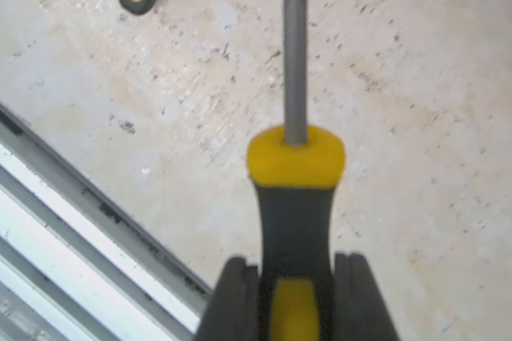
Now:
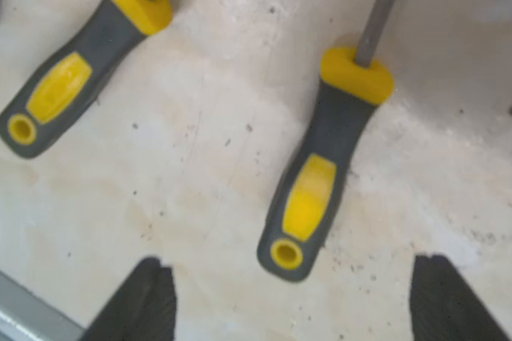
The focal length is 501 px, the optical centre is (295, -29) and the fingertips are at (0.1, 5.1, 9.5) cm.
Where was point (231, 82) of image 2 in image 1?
out of view
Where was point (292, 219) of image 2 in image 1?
out of view
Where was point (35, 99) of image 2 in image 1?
out of view
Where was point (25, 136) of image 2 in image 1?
out of view
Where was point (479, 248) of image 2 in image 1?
[238, 14]
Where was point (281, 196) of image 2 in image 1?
out of view
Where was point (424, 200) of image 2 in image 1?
out of view
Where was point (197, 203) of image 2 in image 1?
out of view
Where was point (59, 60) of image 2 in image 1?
out of view
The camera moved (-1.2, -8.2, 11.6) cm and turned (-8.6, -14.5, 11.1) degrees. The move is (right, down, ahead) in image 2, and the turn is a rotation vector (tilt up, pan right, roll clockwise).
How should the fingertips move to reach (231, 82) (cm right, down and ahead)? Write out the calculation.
Match in image 1: out of view, so can't triangulate
Estimated depth ≈ 12.8 cm
Right of the camera ≈ -1.6 cm
Down from the camera ≈ 2.6 cm
Offset = (right, down, depth) − fingertips = (-1.6, 2.6, 12.8) − (0.1, 5.1, 9.5) = (-1.7, -2.5, 3.3) cm
Between the fingers? no
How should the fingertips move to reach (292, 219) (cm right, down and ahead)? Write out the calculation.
Match in image 1: out of view, so can't triangulate
Estimated depth ≈ 11.7 cm
Right of the camera ≈ -0.1 cm
Down from the camera ≈ 5.4 cm
Offset = (right, down, depth) − fingertips = (-0.1, 5.4, 11.7) − (0.1, 5.1, 9.5) = (-0.2, 0.3, 2.2) cm
Between the fingers? no
